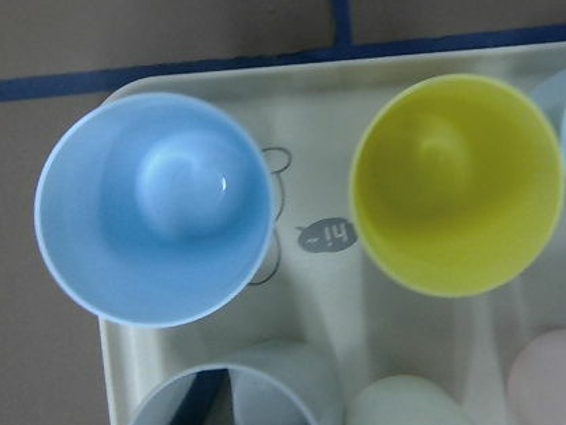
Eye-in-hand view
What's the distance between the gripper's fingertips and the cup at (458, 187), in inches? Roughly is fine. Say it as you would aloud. five inches
